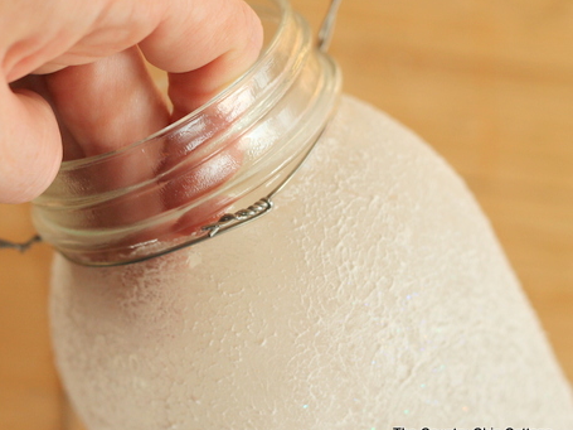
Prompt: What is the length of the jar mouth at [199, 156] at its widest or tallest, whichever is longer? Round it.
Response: Best guess, 8 cm.

